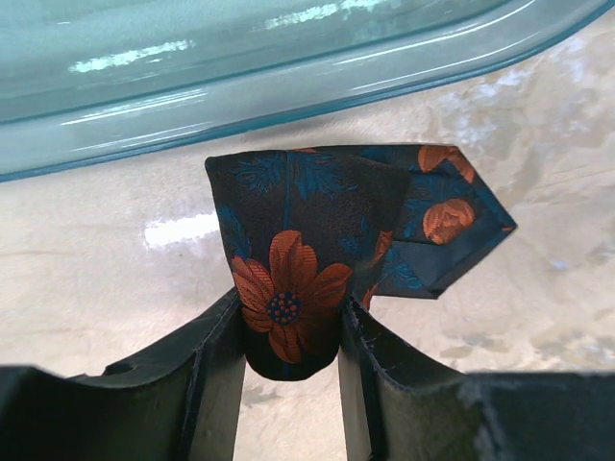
- point (81, 244) range from camera: 177 mm
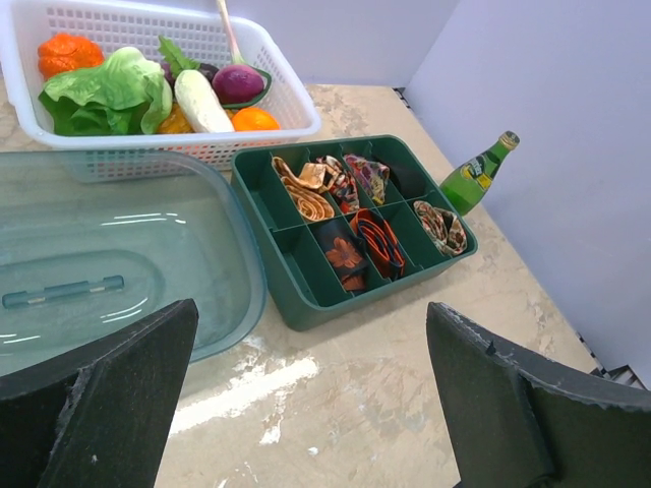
- point (472, 56) range from camera: 806 mm
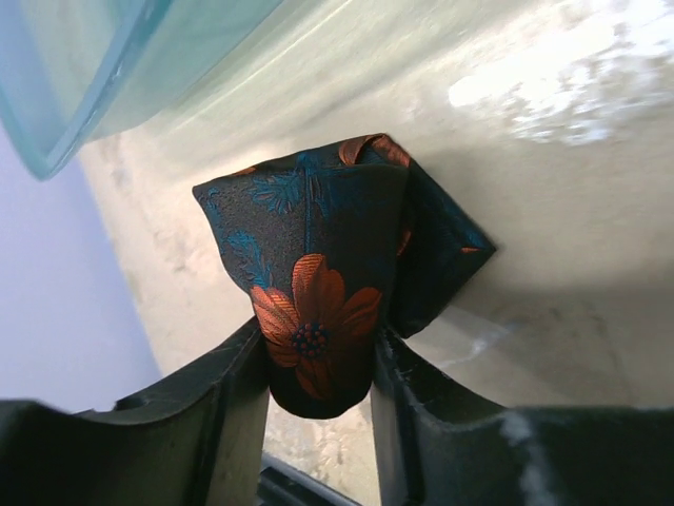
- point (31, 85) range from camera: 252 mm
